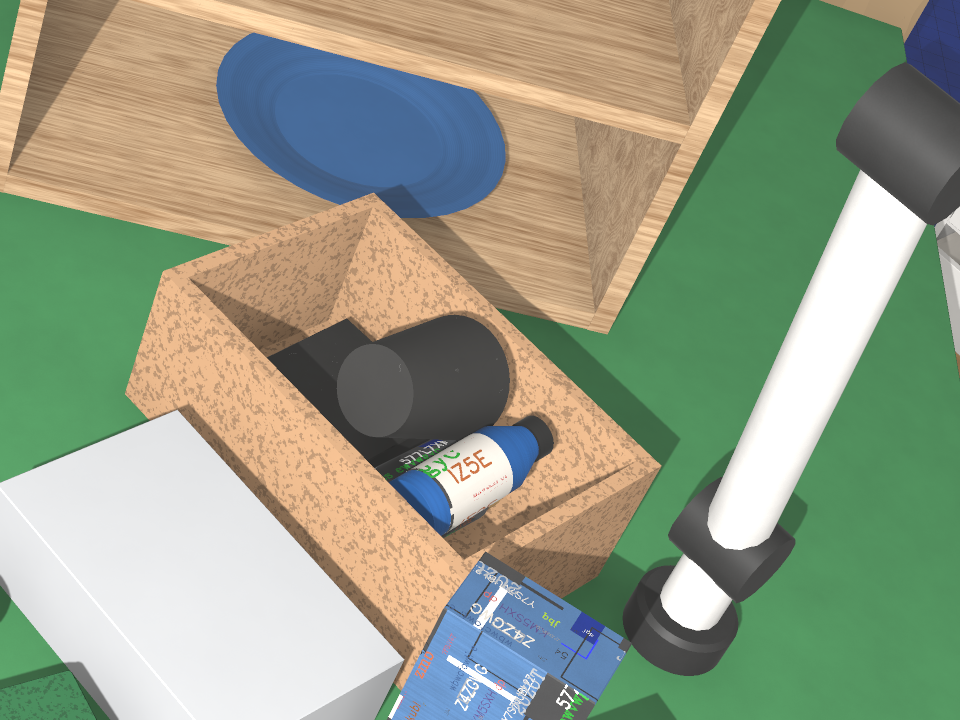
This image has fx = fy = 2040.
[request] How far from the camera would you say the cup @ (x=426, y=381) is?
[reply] 132 centimeters
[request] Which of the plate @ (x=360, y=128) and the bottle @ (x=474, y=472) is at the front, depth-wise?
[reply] the bottle
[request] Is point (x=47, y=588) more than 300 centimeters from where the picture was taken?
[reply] nope
